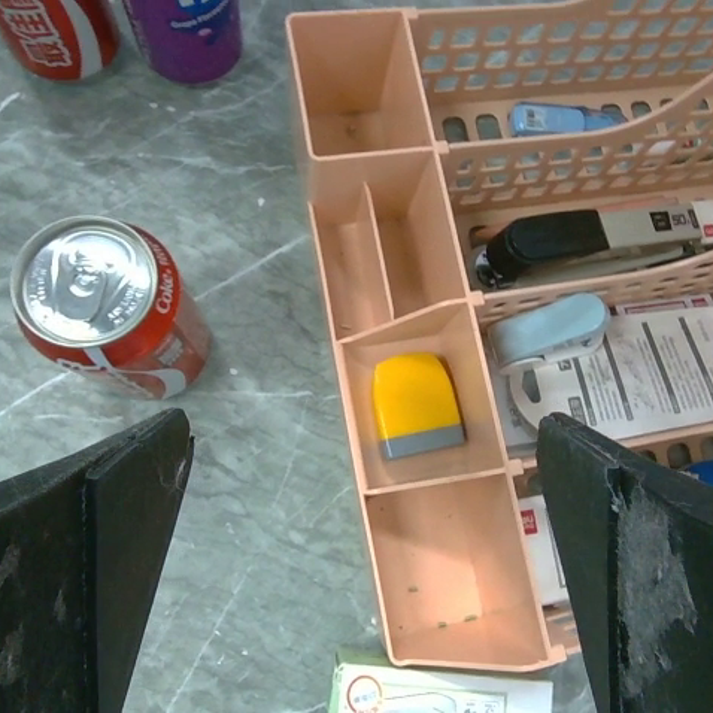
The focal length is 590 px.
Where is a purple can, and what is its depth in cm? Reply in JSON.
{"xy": [187, 35], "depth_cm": 32.9}
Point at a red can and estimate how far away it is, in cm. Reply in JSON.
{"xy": [103, 306], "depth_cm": 22.6}
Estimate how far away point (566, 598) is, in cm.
30.2
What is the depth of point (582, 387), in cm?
33.6
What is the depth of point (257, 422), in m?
0.34
